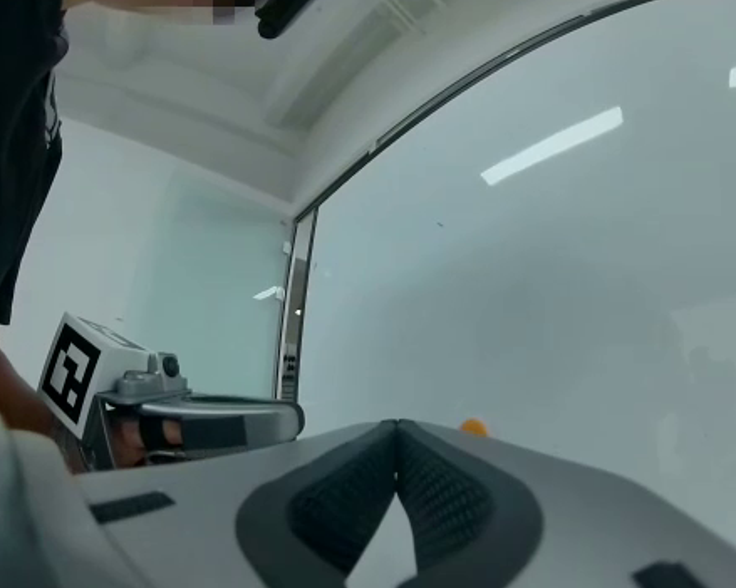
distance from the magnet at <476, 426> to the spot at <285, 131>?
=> 2.759 m
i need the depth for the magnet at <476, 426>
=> 0.233 m
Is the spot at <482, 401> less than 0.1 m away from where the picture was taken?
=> no
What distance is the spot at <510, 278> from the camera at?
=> 0.240 m
